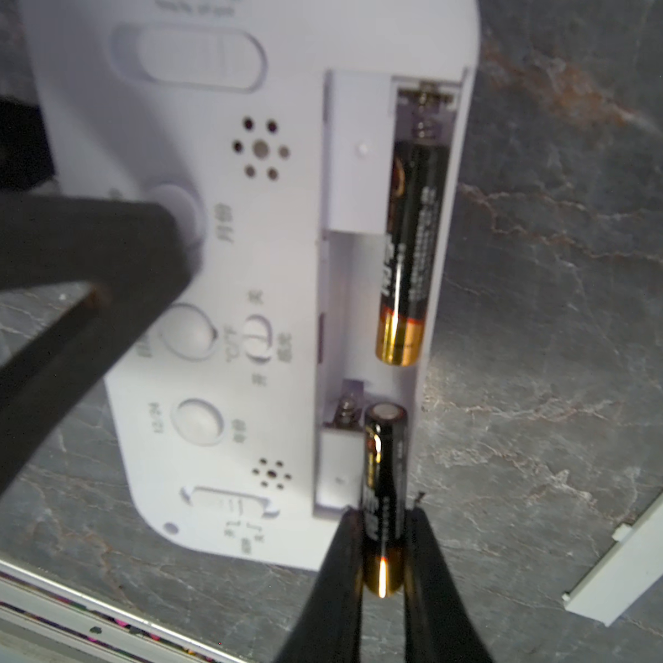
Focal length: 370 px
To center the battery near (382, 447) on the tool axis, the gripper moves 0 mm right and 29 mm up.
